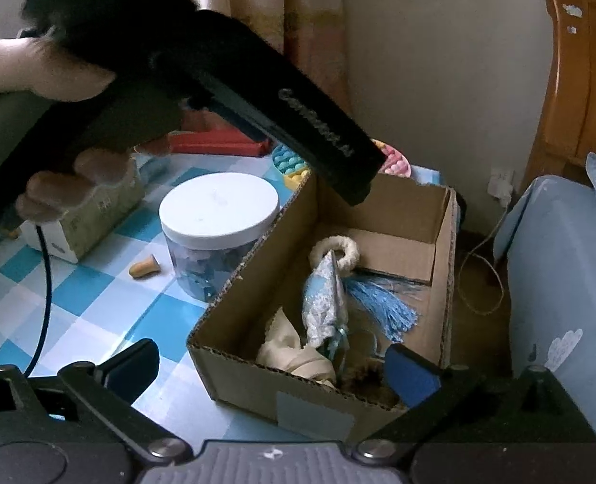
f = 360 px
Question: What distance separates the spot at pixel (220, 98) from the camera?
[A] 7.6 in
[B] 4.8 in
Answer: [B] 4.8 in

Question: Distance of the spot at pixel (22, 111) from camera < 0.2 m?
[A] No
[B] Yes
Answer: [B] Yes

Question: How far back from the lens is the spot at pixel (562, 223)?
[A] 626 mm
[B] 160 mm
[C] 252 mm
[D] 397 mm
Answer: [A] 626 mm

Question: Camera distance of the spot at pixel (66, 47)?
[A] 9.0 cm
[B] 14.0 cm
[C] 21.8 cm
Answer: [A] 9.0 cm

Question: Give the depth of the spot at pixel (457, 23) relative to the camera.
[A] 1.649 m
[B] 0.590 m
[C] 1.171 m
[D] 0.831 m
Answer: [D] 0.831 m

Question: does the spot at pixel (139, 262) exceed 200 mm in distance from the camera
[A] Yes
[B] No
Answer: [A] Yes

